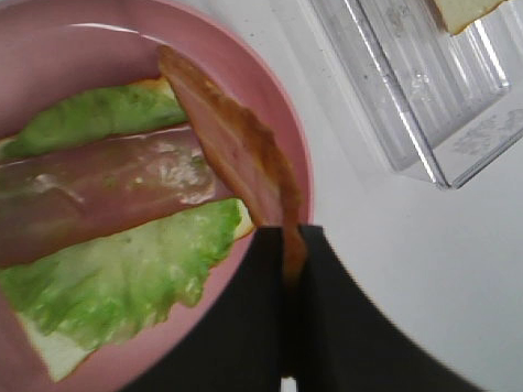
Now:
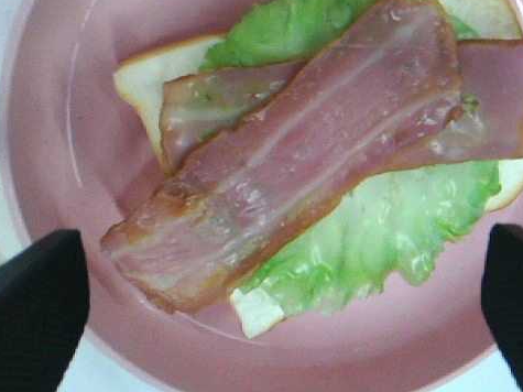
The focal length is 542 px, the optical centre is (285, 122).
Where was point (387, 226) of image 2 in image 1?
[161, 262]
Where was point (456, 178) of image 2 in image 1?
[208, 216]
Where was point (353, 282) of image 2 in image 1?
[140, 313]
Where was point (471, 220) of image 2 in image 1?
[225, 246]
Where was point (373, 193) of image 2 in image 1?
[146, 237]
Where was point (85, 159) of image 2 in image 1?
out of view
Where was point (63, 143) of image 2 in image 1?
out of view
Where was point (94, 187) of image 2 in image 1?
out of view
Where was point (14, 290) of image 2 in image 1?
on the gripper
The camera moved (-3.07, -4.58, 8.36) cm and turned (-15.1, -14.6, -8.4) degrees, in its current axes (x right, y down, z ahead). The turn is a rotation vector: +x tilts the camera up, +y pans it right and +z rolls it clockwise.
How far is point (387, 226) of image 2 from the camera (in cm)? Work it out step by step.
In image 1: (161, 262)
Lens distortion: small
Corrected for the turn = (161, 262) rotated by (15.1, 14.6, 8.4) degrees = (295, 106)
Shift in y = 106 - 226 = -120 px
Pixels from centre = 106 - 122 = -16 px
Depth = (focal length * move down - pixels from centre * move ahead) / shift = (542 * (-4.58) - (-16) * 8.36) / (-120) = (-2482.36 - (-133.76)) / (-120) = -2348.6 / (-120) = 19.6 cm
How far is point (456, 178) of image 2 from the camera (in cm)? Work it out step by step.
In image 1: (208, 216)
Lens distortion: small
Corrected for the turn = (208, 216) rotated by (15.1, 14.6, 8.4) degrees = (345, 70)
Shift in x = 345 - 456 = -111 px
Pixels from centre = 345 - 285 = 60 px
Depth = (focal length * move right - pixels from centre * move ahead) / shift = (542 * (-3.07) - 60 * 8.36) / (-111) = (-1663.94 - 501.6) / (-111) = -2165.54 / (-111) = 19.5 cm
